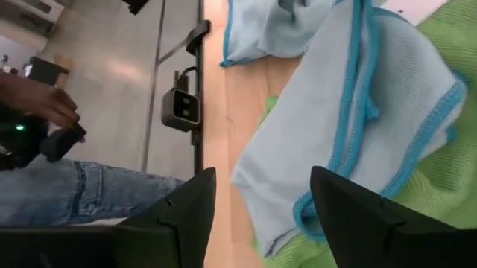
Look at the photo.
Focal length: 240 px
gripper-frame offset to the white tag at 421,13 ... Right: 0.125 m, then up: 0.079 m, then forward: 0.104 m.
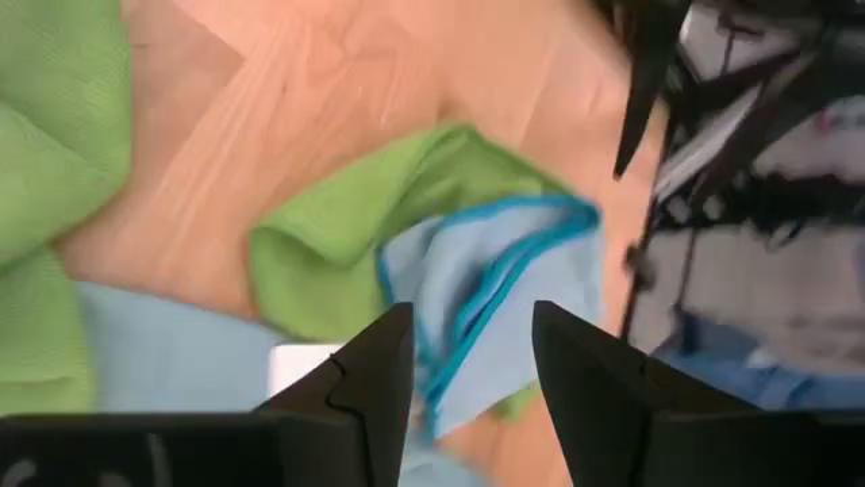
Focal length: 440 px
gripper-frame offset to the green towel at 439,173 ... Left: 0.008 m, then up: 0.004 m, then forward: 0.186 m.
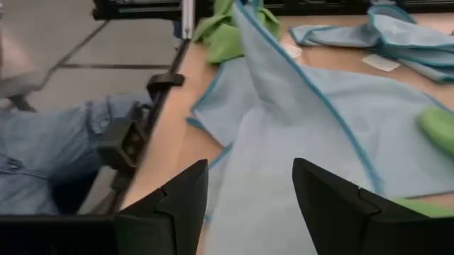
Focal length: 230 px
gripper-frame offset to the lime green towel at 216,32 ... Left: 0.032 m, then up: 0.075 m, then forward: 0.355 m.
